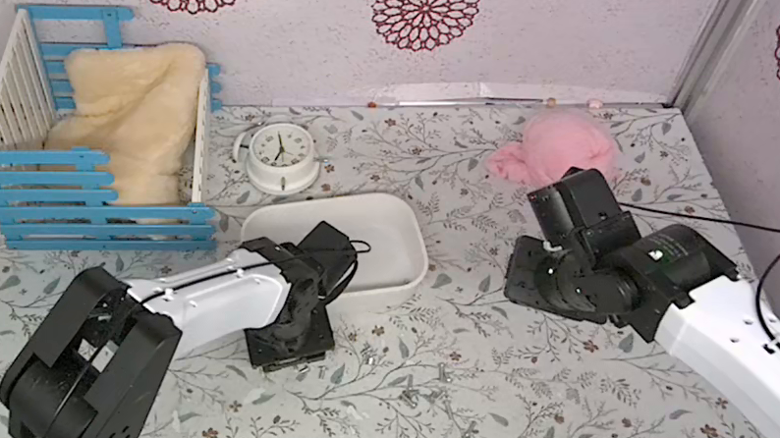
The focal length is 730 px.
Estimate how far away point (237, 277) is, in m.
0.64
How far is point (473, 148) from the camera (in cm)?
119.1
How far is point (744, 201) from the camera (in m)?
1.12
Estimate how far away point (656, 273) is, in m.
0.54
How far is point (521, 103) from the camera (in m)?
1.27
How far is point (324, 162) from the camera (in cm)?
116.3
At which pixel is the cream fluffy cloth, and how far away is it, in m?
(161, 85), 1.119 m
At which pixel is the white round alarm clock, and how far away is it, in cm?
(279, 157), 111.6 cm
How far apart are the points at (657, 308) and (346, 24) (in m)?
0.75
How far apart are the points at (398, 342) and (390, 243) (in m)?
0.15
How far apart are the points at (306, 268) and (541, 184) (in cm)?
23.7
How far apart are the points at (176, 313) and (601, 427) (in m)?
0.61
